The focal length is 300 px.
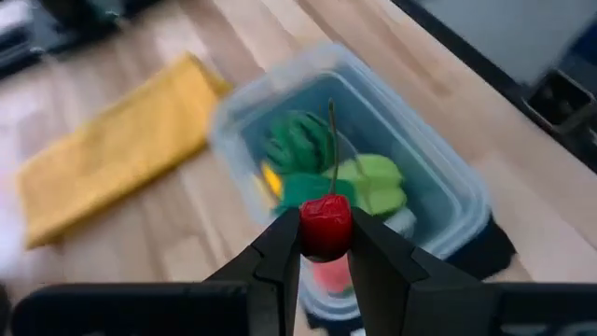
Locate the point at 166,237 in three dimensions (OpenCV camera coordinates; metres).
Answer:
(-0.127, 0.063, 0.285)

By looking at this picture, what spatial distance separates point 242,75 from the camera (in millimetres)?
358

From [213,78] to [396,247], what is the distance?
1.073 feet

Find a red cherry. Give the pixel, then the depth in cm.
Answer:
(326, 224), 9.3 cm

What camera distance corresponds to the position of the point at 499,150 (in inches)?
10.78

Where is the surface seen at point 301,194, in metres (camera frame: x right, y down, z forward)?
(0.001, 0.016, 0.198)

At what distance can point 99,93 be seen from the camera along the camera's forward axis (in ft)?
1.250

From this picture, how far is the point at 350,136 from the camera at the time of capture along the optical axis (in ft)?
0.935

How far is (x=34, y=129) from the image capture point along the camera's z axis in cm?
37.1

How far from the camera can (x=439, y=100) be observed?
0.305 metres

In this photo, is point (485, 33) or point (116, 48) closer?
point (485, 33)

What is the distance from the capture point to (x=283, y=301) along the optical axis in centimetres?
6.5

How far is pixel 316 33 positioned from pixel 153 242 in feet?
0.977

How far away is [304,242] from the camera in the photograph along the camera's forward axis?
9.6 cm

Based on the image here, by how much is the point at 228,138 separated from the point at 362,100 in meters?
0.108

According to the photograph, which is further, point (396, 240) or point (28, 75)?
point (28, 75)

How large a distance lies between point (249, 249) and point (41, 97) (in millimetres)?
475

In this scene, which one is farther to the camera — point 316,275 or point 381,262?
point 316,275
